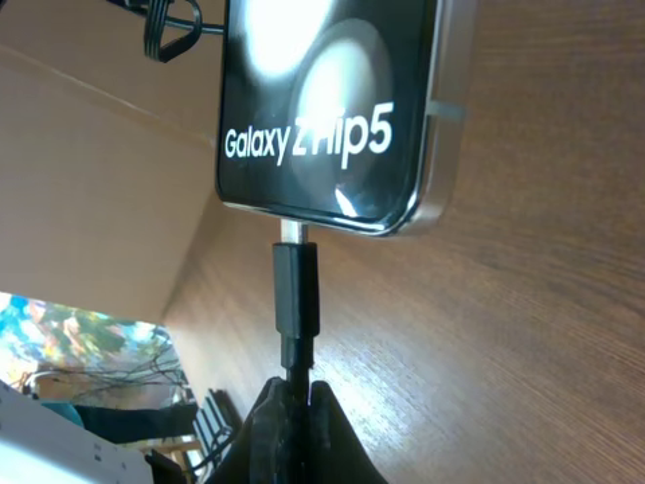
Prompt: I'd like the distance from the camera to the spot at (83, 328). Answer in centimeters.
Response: about 214 cm

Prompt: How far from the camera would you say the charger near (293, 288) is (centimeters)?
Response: about 9 cm

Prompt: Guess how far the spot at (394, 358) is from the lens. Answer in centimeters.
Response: about 40 cm

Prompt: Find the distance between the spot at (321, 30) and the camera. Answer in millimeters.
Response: about 74 mm

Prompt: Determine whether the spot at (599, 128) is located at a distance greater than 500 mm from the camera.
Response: nope

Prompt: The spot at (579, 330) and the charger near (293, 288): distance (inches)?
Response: about 11 in

